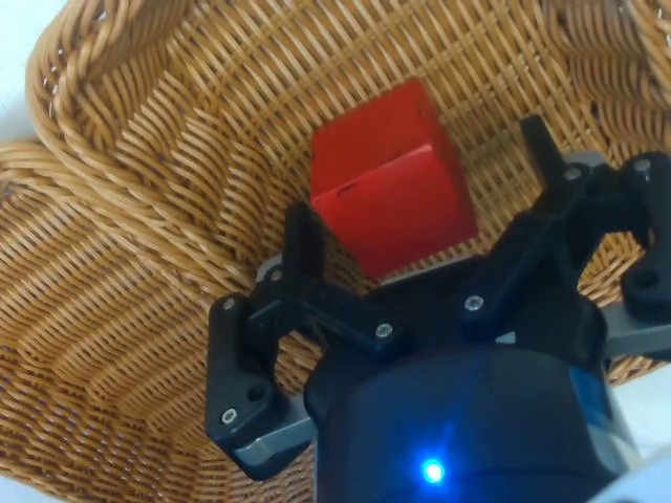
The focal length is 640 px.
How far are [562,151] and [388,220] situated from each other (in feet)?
0.330

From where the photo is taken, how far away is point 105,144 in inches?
8.83

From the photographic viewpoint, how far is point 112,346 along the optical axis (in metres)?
0.370

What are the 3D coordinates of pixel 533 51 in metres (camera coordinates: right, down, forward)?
(0.080, -0.086, 0.262)

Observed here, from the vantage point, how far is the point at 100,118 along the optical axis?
220 millimetres

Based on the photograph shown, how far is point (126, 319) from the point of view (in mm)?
356

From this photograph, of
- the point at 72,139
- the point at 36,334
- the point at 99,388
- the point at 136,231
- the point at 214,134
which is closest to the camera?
the point at 72,139

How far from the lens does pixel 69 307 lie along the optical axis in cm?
34.7

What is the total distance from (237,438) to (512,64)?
194 mm

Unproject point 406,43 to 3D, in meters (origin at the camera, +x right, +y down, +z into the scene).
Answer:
(0.027, -0.087, 0.254)

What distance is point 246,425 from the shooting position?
0.145 meters

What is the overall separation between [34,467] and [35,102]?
24.7 cm

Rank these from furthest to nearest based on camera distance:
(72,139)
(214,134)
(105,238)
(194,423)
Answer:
1. (194,423)
2. (105,238)
3. (214,134)
4. (72,139)

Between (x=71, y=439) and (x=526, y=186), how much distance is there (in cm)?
30.0

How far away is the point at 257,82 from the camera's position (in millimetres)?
262

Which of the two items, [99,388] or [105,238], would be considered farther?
[99,388]

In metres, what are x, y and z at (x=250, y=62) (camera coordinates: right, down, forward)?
(-0.035, -0.080, 0.256)

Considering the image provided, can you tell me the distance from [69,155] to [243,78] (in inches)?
3.04

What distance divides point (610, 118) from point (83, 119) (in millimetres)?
209

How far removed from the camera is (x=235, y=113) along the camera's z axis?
27.2cm

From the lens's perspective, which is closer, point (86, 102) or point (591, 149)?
point (86, 102)

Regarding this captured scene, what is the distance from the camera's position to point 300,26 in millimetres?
247

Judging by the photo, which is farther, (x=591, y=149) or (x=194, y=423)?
(x=194, y=423)
